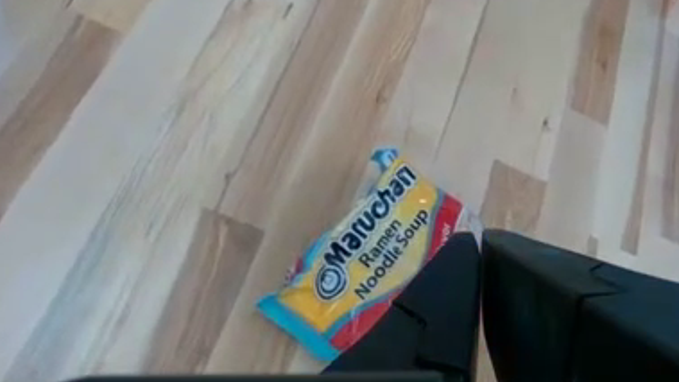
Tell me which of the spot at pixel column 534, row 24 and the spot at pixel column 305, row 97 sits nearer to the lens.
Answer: spot at pixel column 305, row 97
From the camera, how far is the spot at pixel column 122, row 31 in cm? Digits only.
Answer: 39.1
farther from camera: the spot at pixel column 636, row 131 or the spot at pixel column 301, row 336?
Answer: spot at pixel column 636, row 131
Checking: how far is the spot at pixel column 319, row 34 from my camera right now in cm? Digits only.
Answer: 42.3
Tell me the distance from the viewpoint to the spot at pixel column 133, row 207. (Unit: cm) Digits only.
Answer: 35.8
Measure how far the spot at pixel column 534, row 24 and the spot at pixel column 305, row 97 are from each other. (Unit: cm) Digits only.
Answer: 21.8
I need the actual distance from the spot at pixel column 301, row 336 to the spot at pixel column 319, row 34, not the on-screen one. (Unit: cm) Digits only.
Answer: 21.3
